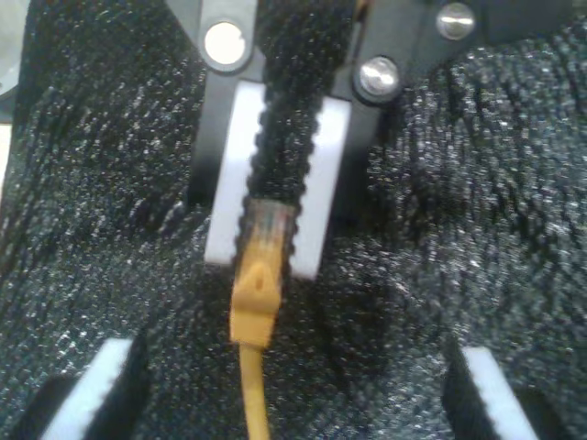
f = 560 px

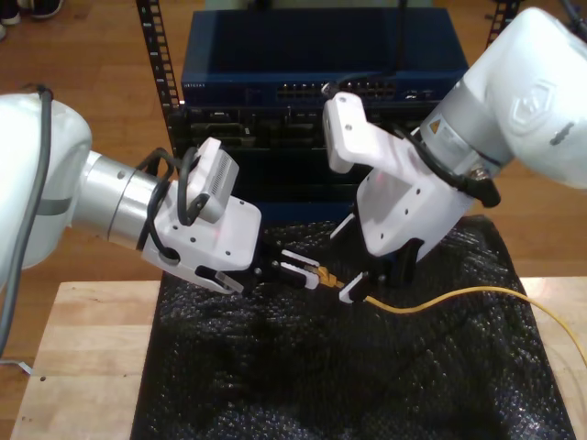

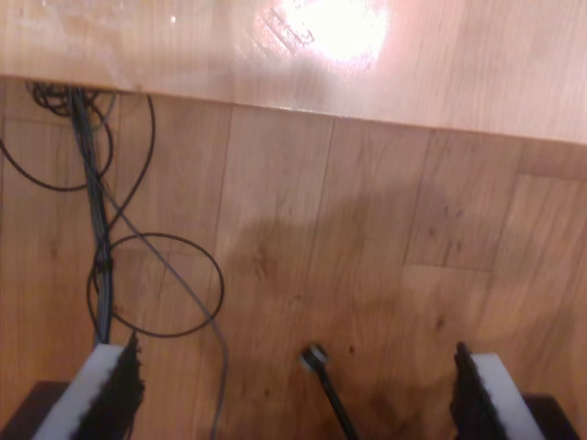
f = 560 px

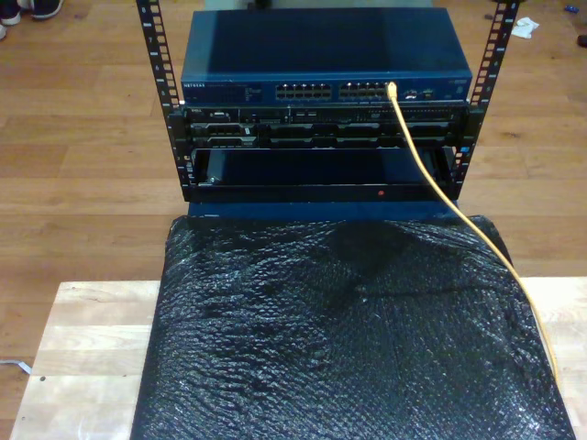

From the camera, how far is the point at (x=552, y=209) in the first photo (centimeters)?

35.6 centimeters.

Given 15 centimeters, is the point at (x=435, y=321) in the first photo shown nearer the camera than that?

No.

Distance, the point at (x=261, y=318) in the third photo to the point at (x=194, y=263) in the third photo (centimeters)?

14.9 centimeters.

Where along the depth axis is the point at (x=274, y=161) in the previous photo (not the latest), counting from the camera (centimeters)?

83.9 centimeters.

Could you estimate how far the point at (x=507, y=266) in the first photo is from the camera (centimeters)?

35.5 centimeters.

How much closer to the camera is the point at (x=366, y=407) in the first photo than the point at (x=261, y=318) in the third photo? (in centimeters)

59.8 centimeters.

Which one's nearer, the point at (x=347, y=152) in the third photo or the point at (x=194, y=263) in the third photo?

The point at (x=347, y=152) in the third photo.

